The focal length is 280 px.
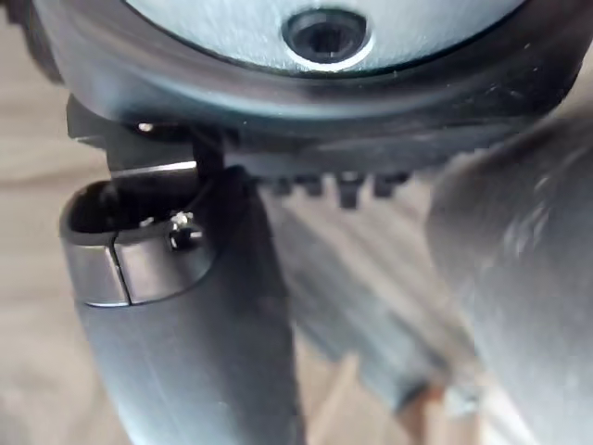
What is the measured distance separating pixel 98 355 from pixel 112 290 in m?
0.017

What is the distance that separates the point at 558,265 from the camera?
0.113 metres

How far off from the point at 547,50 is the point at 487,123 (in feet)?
0.044

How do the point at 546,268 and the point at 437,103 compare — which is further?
the point at 546,268

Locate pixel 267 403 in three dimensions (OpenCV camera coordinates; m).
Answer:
(-0.008, 0.041, 0.065)

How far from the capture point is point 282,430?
6.7 centimetres

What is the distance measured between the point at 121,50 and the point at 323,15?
31 mm

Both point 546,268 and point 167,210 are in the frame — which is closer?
point 167,210

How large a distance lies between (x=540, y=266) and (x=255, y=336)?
12.9 centimetres

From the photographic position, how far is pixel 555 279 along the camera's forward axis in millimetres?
114

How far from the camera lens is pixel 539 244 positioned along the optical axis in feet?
0.403

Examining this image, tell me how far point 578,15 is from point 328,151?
0.047 m

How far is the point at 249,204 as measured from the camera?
2.50 inches

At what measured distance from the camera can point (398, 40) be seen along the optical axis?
0.138 feet

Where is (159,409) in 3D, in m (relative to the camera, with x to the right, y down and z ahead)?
(-0.028, 0.036, 0.056)

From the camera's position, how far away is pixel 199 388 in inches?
2.15

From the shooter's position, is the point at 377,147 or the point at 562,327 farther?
the point at 562,327

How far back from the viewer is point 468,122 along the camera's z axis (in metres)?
0.053

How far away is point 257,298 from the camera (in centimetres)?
6.1

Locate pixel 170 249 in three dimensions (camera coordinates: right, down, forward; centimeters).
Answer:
(-2.2, 0.4, 4.7)

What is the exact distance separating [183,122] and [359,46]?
33 millimetres
